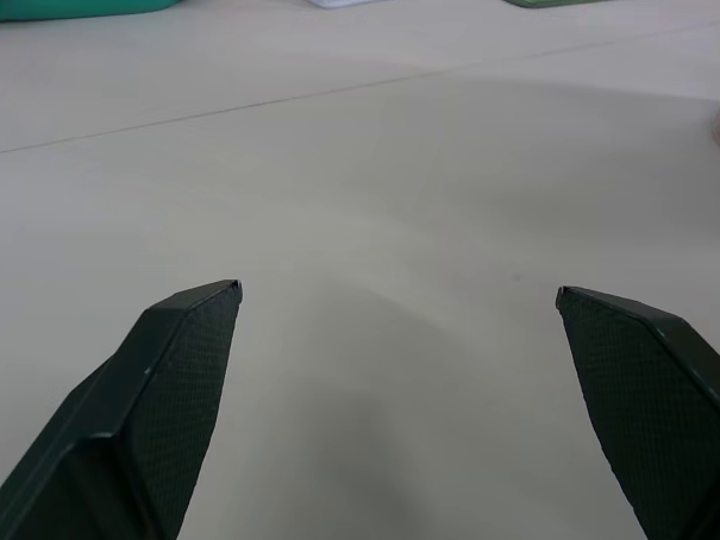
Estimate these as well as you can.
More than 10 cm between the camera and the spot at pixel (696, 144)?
yep
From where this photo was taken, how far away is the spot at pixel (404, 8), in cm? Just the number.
42
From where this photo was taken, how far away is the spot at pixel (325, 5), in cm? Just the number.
42
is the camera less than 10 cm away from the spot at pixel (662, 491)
yep
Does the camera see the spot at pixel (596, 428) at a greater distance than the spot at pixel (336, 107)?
nope
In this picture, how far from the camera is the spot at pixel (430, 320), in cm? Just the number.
15
